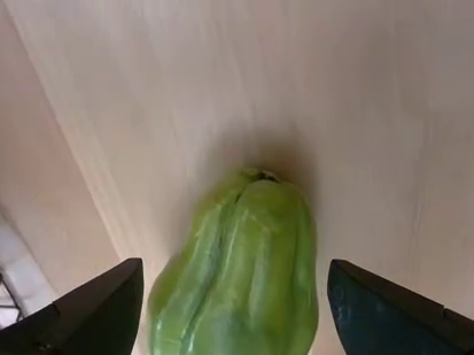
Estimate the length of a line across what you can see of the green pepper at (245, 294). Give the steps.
Real size ≈ 6.3 cm
Edge pixels: (175, 254), (315, 333)
Size in the image = √((315 - 175)² + (333 - 254)²) = 161 px
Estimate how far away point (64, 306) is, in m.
0.074
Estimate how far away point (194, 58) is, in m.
0.132
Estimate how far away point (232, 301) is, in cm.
13.2
